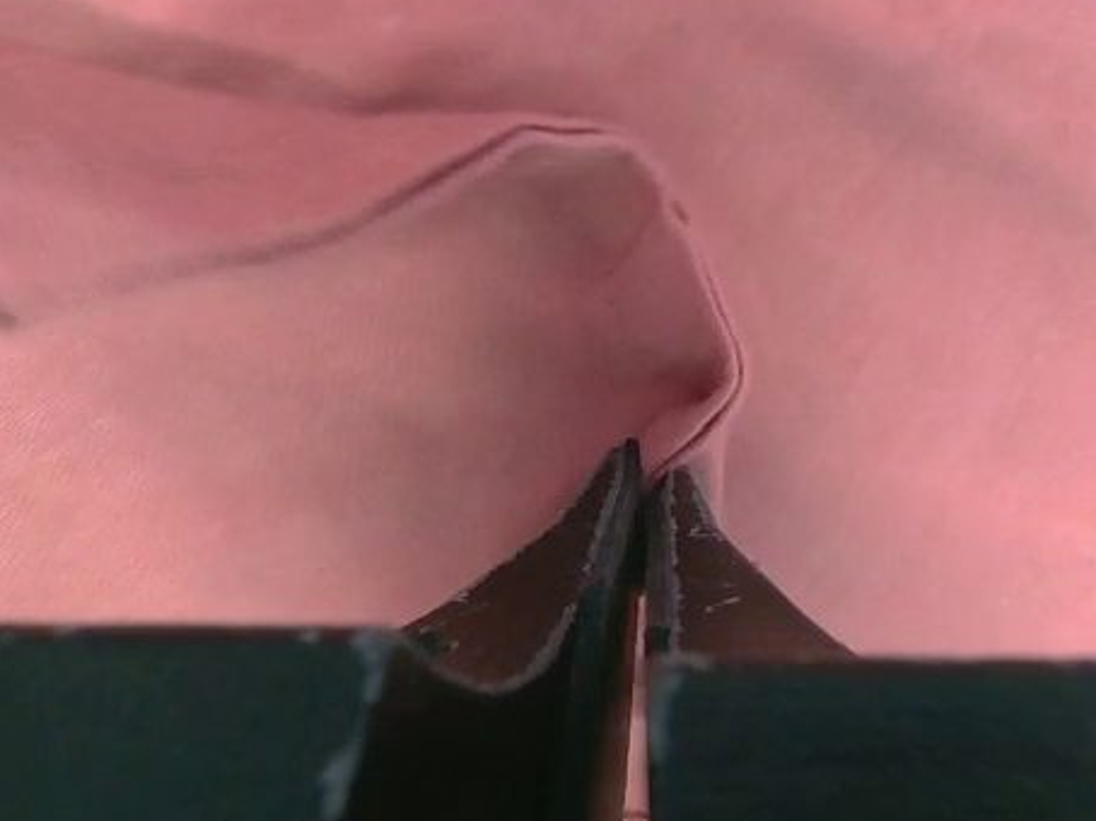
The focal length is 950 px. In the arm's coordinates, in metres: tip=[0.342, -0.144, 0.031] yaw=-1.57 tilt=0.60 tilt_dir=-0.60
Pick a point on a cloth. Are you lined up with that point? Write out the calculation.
Cloth: pixel (397, 143)
Where the gripper would land if it went straight down: (619, 428)
Gap right in the image ≈ -0.032 m
Gap up in the image ≈ 0.051 m
Image right, in the arm's axes = (cos(yaw), sin(yaw)) = (cos(-1.57), sin(-1.57)) = (0.001, -1.000)
Image up, in the arm's axes = (-sin(yaw), cos(yaw)) = (1.000, 0.001)
Move = gap right * image right + gap up * image up = -0.032 * (0.001, -1.000) + 0.051 * (1.000, 0.001) = (0.051, 0.032) m
Goal = tip + move = (0.342, -0.144) + (0.051, 0.032) = (0.393, -0.112) m
Distance to move = sqrt(0.051^2 + 0.032^2) = 0.060 m
Lined up (within 0.02 m)? 0.060 >= 0.02, so no
